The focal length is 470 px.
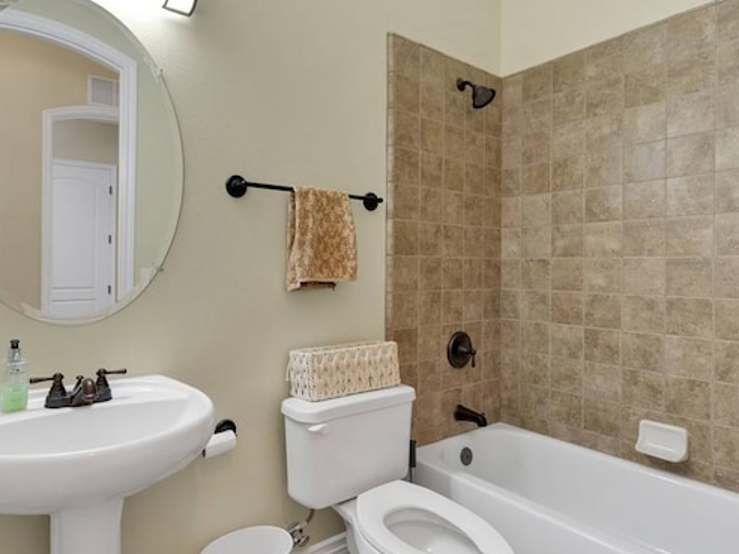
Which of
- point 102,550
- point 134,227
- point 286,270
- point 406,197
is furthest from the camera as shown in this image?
point 406,197

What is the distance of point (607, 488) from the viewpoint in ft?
6.53

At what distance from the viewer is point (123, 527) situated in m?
1.33

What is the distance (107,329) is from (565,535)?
4.94ft

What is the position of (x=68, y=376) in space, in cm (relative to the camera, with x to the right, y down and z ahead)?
(-84, 27, 124)

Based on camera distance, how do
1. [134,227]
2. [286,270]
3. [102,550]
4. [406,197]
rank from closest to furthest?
[102,550], [134,227], [286,270], [406,197]

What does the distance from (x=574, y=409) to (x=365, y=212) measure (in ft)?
4.30

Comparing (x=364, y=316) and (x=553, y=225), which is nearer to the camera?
(x=364, y=316)

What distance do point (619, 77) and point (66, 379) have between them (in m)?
2.35

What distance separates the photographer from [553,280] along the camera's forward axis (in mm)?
2309

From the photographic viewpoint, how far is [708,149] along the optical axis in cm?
187

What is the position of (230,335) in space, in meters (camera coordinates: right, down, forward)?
(-0.47, 0.20, 1.57)

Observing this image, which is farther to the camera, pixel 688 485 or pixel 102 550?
pixel 688 485

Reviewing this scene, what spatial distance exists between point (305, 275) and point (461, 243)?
3.01ft

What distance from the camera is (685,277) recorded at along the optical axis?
191cm

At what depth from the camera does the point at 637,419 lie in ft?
6.67

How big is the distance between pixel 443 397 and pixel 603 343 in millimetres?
719

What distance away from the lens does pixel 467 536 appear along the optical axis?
1464 mm

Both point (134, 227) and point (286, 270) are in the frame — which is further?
point (286, 270)

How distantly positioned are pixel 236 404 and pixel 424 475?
2.78ft

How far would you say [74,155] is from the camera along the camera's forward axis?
1.28 metres

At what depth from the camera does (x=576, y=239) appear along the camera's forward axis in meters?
2.23

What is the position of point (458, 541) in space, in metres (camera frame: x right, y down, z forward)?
(0.29, 0.88, 1.58)
